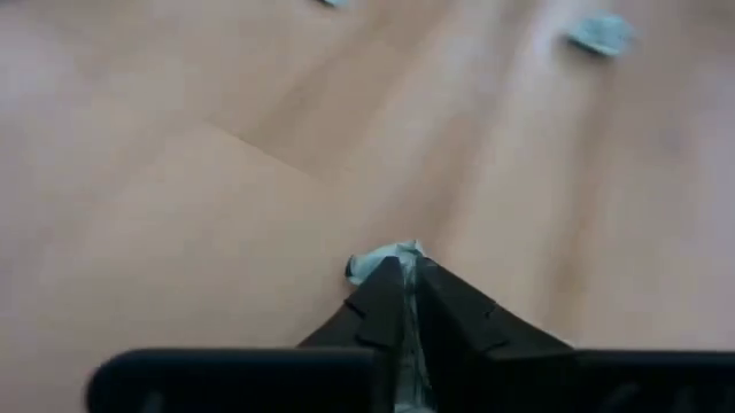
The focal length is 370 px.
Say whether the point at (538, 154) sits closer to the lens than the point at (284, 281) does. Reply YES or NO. NO
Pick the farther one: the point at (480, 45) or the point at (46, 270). the point at (480, 45)
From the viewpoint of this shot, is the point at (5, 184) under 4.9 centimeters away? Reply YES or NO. NO
